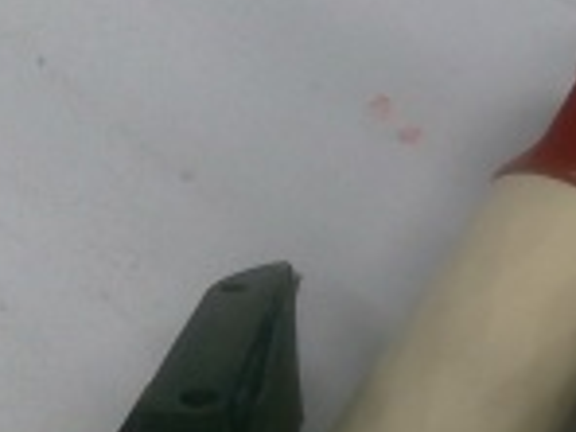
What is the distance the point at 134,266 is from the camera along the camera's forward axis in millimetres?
120

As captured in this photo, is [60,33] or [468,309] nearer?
[468,309]

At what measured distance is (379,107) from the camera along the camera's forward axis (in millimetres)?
130

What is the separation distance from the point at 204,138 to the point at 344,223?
0.02 metres

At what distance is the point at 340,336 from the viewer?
11.5 cm

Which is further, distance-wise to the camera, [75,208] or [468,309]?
[75,208]

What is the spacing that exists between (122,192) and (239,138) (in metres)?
0.02

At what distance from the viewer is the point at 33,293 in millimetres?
119

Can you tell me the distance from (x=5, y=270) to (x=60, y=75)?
31 mm

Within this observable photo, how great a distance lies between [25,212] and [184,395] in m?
0.06

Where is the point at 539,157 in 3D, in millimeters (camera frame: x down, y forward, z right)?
(-8, 110, 33)

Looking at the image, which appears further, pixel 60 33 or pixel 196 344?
pixel 60 33

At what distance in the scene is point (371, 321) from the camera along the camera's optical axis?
116 mm

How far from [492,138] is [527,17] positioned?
0.91 inches

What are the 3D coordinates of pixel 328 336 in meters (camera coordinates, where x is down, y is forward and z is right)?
(0.017, 0.115, 0.006)

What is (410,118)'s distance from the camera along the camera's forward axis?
0.13 meters

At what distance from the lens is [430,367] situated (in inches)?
3.71

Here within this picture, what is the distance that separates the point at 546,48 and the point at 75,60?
0.236 ft

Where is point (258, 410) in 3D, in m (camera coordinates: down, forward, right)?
(0.018, 0.077, -0.003)

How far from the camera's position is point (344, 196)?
124 millimetres

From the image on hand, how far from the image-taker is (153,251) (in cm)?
12.1
